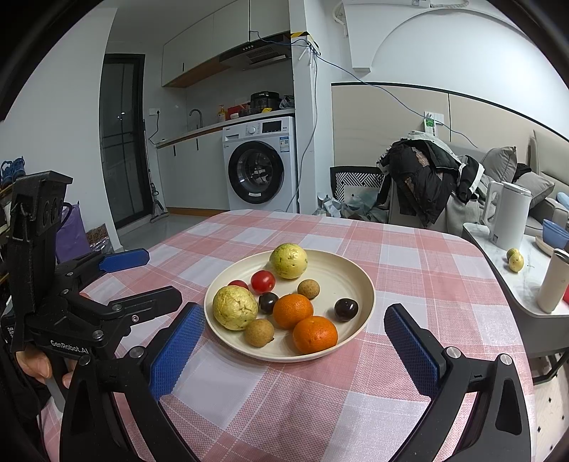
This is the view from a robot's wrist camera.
1. The point at <341, 183> is less than 100 centimetres from camera, true? Answer yes or no.
No.
2. The point at <340, 221> is less than 22 centimetres from camera, true? Answer yes or no.
No.
3. The point at <228, 69> is less than 90 centimetres from camera, true? Answer yes or no.
No.
4. The point at <209, 114> is less than 100 centimetres from camera, true? Answer yes or no.
No.
5. The point at <171, 366> is less than 4 centimetres from camera, true? Answer yes or no.
No.
6. The point at <413, 139> is less than 40 centimetres from camera, true? Answer yes or no.
No.
7. What's the distance from my viewpoint to the point at <298, 58>?
~131 centimetres.
8. How far off is the point at <413, 139> from the point at <341, 183>?
~101 centimetres.
